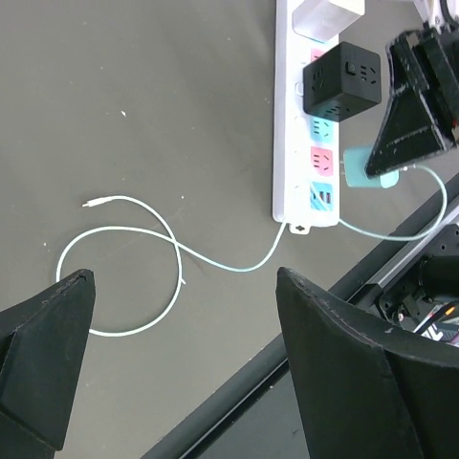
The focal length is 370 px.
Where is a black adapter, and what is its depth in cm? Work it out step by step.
Location: (341, 81)
Edges: (342, 42), (342, 120)
Size in pixels = 120 - 42 = 78 px
Real size ≈ 8.6 cm
Depth = focal length × real size / size in pixels = 370 × 8.6 / 78 = 40.8 cm
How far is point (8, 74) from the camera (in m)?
0.35
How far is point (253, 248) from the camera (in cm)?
43.0
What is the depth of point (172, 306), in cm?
38.8
